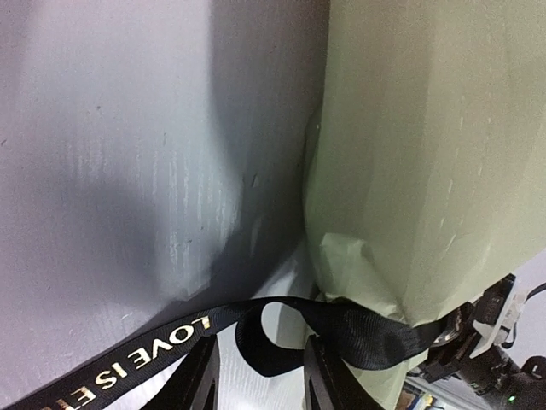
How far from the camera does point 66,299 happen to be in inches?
2.55

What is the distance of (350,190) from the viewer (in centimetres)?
8.0

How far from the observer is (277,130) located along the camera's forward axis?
4.04 inches

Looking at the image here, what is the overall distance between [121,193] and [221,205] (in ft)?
0.113

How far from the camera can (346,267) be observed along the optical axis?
0.085 metres

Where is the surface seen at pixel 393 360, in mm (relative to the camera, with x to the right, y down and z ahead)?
(51, 64, 96)

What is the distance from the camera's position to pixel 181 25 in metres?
0.066

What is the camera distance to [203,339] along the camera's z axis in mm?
86

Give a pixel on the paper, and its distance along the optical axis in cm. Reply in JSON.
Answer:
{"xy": [426, 171], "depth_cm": 5.8}

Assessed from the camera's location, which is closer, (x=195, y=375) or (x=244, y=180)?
(x=195, y=375)

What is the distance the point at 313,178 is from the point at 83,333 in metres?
0.090

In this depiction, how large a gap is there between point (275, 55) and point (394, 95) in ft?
0.154

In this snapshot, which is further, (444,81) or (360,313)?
(360,313)

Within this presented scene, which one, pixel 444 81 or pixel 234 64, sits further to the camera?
pixel 234 64

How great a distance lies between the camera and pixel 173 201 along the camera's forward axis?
8.2cm

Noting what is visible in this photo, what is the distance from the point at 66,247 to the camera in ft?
0.204

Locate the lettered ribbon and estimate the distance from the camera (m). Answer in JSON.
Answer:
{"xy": [367, 333], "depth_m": 0.093}

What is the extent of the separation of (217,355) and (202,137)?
0.247 feet

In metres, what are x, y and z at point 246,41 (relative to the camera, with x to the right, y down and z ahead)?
(-0.006, -0.049, 0.082)
